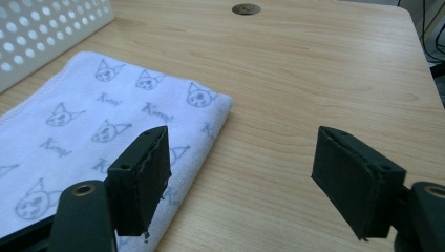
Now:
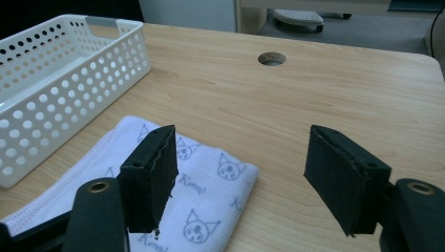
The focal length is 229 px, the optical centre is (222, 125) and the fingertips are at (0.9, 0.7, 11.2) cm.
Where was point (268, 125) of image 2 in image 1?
[242, 66]
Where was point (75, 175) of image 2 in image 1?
[16, 111]
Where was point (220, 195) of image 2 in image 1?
[189, 122]
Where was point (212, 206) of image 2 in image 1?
[180, 132]
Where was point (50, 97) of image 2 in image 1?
out of view
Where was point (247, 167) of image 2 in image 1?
[219, 95]
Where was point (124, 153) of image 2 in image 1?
[79, 88]
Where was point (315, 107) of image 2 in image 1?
[290, 50]
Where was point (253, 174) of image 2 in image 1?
[226, 103]
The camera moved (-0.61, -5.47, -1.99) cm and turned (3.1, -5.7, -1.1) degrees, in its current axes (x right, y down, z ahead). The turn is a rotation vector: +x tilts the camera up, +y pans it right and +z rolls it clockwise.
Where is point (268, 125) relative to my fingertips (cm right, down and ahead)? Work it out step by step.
Match in image 1: (242, 66)
Lens distortion: small
With the camera's turn undone = (242, 66) rotated by (-3.1, 5.7, 1.1) degrees = (266, 79)
Shift in y = 79 − 125 = -46 px
Pixels from centre = 79 − 125 = -46 px
Depth = (focal length × move down − pixels from centre × move ahead) / shift = (229 × (-5.47) − (-46) × (-1.99)) / (-46) = (-1252.63 − 91.54) / (-46) = -1344.17 / (-46) = 29.2 cm
Right of the camera = (x − centre x) × depth / focal length = (268 − 222) × 29.2 / 229 = 5.9 cm
Down from the camera = (y − centre y) × depth / focal length = (125 − 125) × 29.2 / 229 = 0.0 cm
From the fingertips = (right, down, depth) − fingertips = (5.9, 0.0, 29.2) − (0.9, 0.7, 11.2) = (5.0, -0.7, 18.0) cm
If I closed now, would that point be between the fingertips? no
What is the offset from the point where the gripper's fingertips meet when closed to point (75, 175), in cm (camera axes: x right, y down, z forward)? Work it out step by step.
Match in image 1: (16, 111)
Lens distortion: small
With the camera's turn undone = (16, 111) rotated by (-3.1, 5.7, 1.1) degrees = (54, 121)
Shift in y = 121 − 175 = -54 px
Pixels from centre = 121 − 125 = -4 px
Depth = (focal length × move down − pixels from centre × move ahead) / shift = (229 × (-5.47) − (-4) × (-1.99)) / (-54) = (-1252.63 − 7.96) / (-54) = -1260.59 / (-54) = 23.3 cm
Right of the camera ≈ -15.1 cm
Down from the camera ≈ 5.2 cm
From the fingertips = (right, down, depth) − fingertips = (-15.1, 5.2, 23.3) − (0.9, 0.7, 11.2) = (-16.0, 4.5, 12.1) cm
If I closed now, would that point be between the fingertips? no
